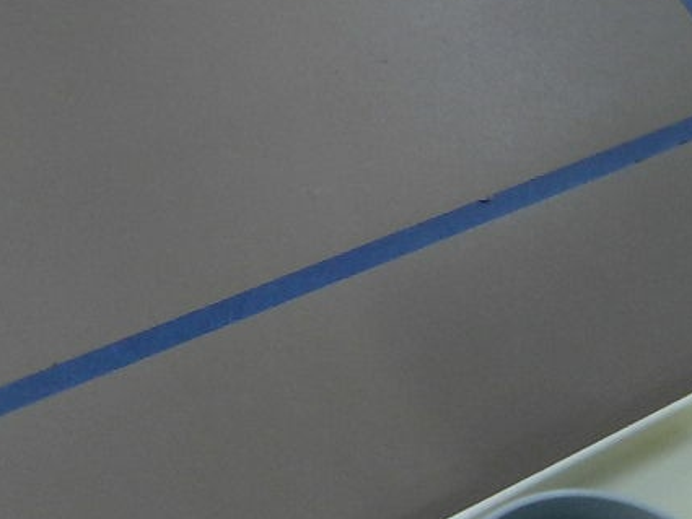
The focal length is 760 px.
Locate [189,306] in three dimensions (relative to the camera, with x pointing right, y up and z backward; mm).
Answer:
(-56, -17, -272)

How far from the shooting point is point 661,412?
0.247 metres

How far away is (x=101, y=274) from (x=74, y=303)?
0.56 inches

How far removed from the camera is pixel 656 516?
0.168 metres

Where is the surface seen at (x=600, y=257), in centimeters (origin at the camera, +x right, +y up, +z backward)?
(9.5, 0.1, -28.2)

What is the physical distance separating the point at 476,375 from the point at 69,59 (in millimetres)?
210

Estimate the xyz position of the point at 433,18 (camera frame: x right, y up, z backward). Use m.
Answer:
(0.038, 0.105, -0.329)

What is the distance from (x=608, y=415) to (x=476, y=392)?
4.5cm

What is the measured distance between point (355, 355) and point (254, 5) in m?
0.164

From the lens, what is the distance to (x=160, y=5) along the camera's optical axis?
0.330 meters

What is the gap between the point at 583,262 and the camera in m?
0.281

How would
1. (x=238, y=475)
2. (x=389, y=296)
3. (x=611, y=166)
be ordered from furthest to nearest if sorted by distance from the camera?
(x=611, y=166) → (x=389, y=296) → (x=238, y=475)

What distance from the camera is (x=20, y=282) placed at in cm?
27.6

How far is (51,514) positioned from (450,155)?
0.192 metres

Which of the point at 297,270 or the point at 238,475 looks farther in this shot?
the point at 297,270

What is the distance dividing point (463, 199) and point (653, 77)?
104 mm

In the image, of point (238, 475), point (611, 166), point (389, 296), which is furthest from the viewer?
point (611, 166)

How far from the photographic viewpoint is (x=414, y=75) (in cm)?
31.7

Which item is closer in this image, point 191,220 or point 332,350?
point 332,350

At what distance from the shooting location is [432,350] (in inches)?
10.48

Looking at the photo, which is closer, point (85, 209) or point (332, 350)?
point (332, 350)

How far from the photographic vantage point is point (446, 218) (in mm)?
289

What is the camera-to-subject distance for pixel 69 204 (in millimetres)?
289
